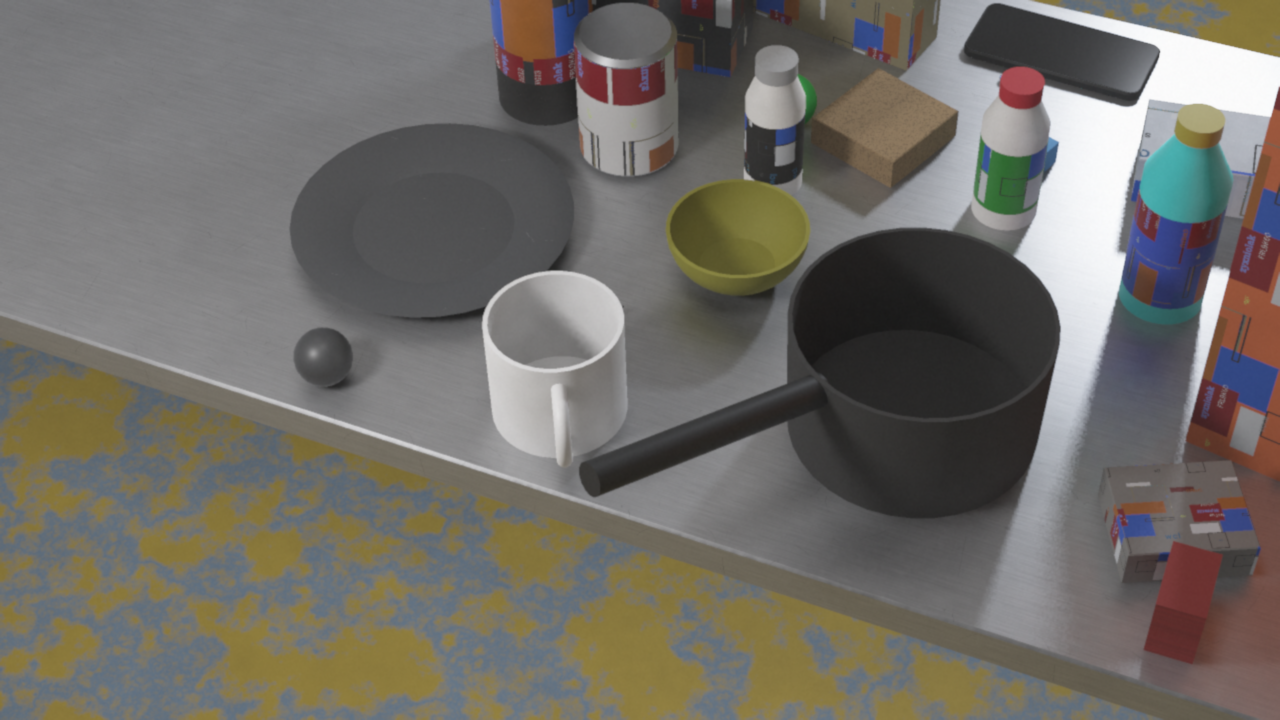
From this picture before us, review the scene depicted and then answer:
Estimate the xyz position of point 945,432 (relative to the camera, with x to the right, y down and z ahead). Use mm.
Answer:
(183, 44, 1221)

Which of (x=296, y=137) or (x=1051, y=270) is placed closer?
(x=1051, y=270)

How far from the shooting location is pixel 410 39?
5.351 feet

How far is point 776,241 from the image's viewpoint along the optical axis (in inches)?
56.98

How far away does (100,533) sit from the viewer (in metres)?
2.202

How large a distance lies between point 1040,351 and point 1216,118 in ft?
0.608

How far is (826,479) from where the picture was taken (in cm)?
129.7

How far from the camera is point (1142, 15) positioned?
277.9 cm

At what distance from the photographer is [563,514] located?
131.8 cm

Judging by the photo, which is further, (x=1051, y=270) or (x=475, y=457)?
(x=1051, y=270)

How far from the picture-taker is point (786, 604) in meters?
2.117

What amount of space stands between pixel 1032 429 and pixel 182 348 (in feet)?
1.896

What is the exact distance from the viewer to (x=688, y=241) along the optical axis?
1.443 metres

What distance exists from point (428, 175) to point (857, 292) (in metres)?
0.352

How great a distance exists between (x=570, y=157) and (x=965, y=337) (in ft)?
1.114

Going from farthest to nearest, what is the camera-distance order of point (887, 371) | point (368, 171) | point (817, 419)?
1. point (368, 171)
2. point (887, 371)
3. point (817, 419)

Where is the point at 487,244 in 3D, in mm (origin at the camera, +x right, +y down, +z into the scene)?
(-109, -83, 1460)
